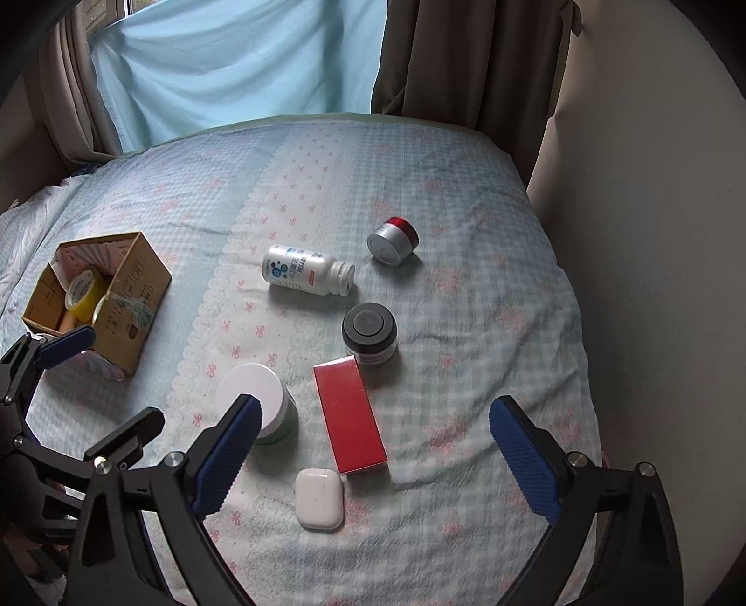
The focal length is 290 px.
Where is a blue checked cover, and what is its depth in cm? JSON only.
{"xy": [441, 529], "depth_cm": 20.6}
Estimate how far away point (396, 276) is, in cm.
35.6
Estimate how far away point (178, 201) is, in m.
0.446
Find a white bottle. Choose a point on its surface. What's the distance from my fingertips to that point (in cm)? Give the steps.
Where the fingertips would meet: at (376, 398), depth ≈ 12.9 cm
White bottle: at (304, 270), depth ≈ 31.0 cm
Forward = object depth − fingertip depth = 31.0 − 12.9 = 18.1 cm
Right of the fingertips ≈ -7.9 cm
Down from the fingertips ≈ -9.1 cm
Distance = √(forward² + right² + down²) = √(18.1² + (-7.9)² + (-9.1)²) = 21.7 cm
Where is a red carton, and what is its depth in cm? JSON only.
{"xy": [358, 449], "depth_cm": 21.7}
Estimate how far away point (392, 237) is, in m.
0.328
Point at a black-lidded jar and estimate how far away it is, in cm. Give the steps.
Pixel: (369, 325)
Opposite edges: (362, 304), (377, 364)
Apparent size = √((377 − 362)² + (364 − 304)²) = 62 px
Actual size ≈ 6.2 cm
Distance = focal length × actual size ÷ apparent size = 290 × 6.2 ÷ 62 = 29.0 cm
